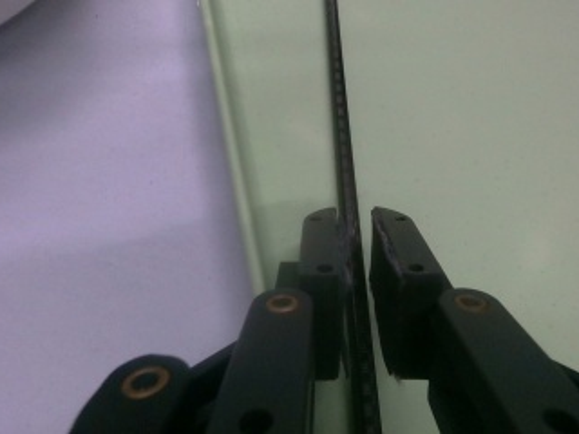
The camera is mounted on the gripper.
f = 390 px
Which object has the greater depth, the surface at (427, 230) or the surface at (509, 331)? Farther: the surface at (427, 230)
Does the surface at (306, 250) appear deeper in the image than the surface at (284, 66)? Yes or no? No
Length of the straight line joining the surface at (22, 288) and the surface at (284, 66)? (Unit: millimeters) No need to be exact. 103 millimeters or so.
Is the surface at (22, 288) more than 50 millimeters from where the picture was taken? Yes or no? Yes
